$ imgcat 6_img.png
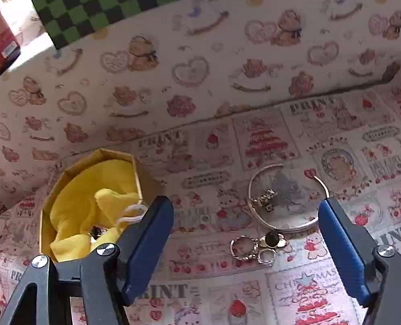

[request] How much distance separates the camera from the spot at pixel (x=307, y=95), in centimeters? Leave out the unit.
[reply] 25.6
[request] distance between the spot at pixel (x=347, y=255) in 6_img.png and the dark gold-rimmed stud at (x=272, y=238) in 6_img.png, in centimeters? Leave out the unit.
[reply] 10.4
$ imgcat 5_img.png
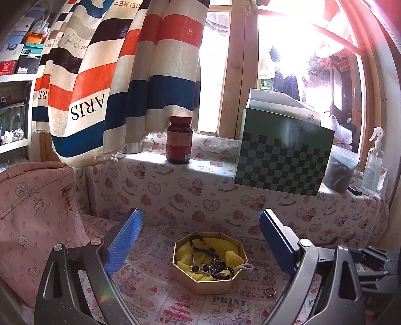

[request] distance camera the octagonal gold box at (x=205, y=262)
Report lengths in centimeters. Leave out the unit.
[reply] 23.8
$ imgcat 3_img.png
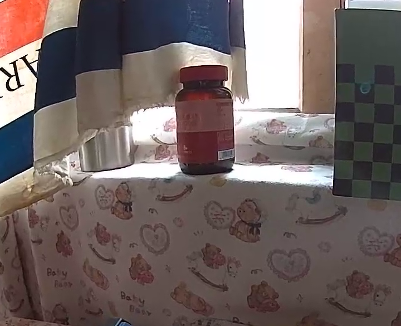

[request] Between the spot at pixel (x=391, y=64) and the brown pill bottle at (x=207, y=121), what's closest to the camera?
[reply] spot at pixel (x=391, y=64)
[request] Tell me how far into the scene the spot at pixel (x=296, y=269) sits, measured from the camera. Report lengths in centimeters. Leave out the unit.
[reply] 26.8
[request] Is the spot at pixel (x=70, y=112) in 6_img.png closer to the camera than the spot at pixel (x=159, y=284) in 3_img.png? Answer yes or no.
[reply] Yes.
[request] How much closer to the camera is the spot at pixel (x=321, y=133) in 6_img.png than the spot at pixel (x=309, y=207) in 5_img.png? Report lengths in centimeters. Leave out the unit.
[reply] 4.7
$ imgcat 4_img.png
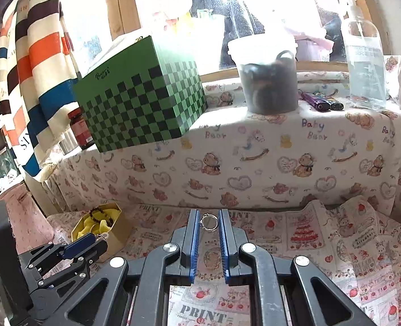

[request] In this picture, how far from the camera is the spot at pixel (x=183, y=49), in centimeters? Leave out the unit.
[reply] 22.8
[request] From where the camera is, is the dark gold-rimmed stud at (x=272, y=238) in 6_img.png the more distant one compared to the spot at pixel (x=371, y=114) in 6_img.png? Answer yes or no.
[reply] No.
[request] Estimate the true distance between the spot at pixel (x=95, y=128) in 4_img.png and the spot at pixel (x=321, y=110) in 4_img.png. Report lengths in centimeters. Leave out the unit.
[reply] 34.1
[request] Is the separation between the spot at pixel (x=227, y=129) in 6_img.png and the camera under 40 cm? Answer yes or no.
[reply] Yes.
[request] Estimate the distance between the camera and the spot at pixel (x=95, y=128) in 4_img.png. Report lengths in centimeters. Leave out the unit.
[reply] 24.9
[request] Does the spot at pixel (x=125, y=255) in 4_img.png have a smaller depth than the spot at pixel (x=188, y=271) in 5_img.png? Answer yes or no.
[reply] No.
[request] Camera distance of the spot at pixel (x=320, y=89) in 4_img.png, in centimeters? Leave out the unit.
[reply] 23.3
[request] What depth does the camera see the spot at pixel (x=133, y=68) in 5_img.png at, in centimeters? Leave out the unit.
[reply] 20.7
